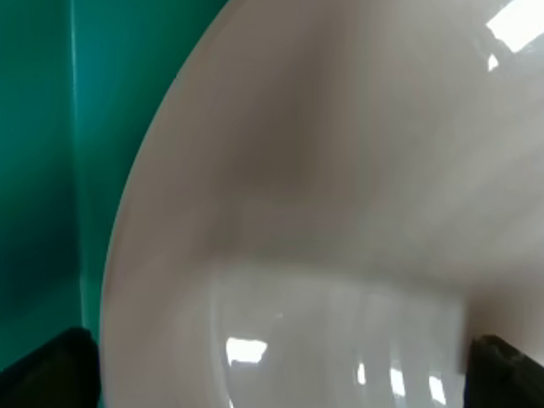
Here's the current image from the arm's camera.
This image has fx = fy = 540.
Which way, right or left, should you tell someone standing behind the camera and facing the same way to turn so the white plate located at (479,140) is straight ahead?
right

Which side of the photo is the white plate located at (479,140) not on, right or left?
left

